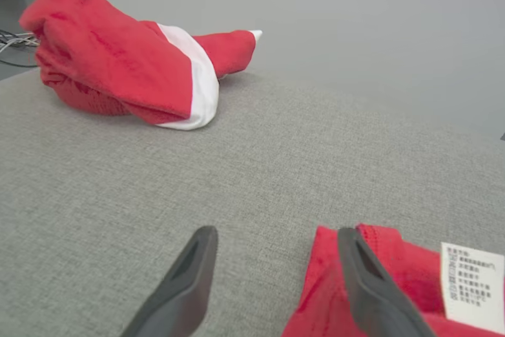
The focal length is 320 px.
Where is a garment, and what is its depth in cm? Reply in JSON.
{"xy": [125, 66], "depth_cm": 21.7}
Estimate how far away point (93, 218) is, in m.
0.170
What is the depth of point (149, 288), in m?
0.146
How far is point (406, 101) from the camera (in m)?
0.625
